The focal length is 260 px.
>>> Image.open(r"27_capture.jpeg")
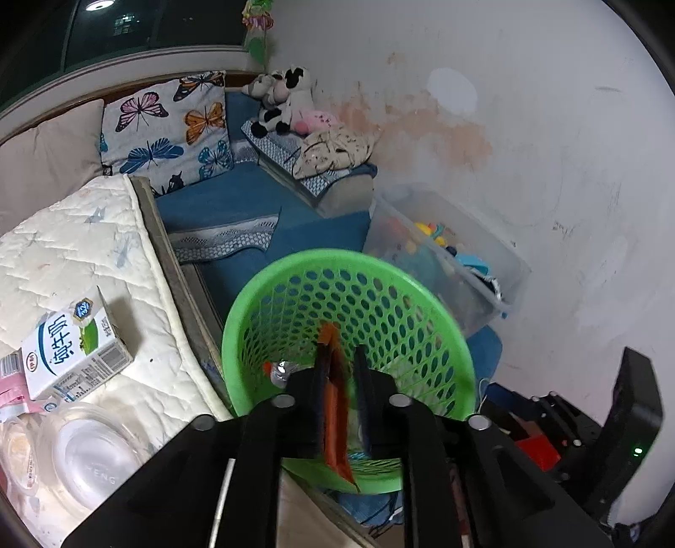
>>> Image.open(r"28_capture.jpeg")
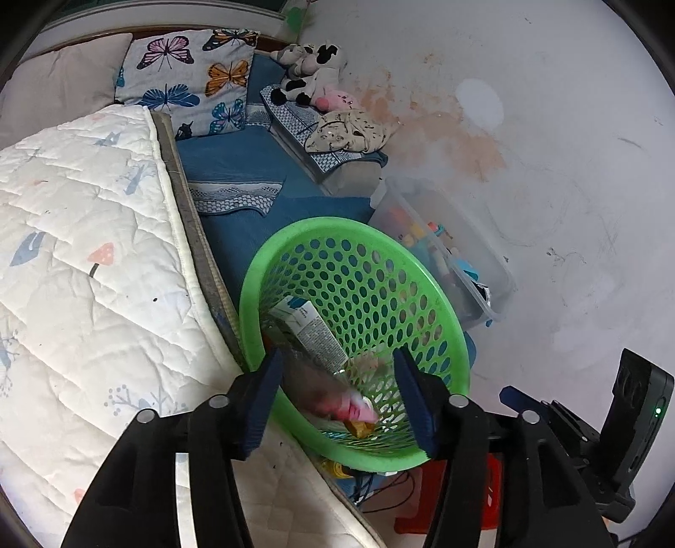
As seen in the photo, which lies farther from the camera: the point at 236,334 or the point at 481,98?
point at 481,98
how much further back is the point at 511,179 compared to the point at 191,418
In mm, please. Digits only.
545
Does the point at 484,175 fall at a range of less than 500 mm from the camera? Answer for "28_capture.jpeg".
no
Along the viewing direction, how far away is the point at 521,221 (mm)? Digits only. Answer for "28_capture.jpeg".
624
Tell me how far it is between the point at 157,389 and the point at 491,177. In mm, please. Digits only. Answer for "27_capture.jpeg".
867
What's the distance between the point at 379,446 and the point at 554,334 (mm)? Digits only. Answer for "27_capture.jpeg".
888
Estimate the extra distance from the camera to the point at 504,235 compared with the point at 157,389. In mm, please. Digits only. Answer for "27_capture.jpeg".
504
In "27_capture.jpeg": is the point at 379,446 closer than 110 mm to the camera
yes
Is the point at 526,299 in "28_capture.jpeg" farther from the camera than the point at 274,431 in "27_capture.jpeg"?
yes
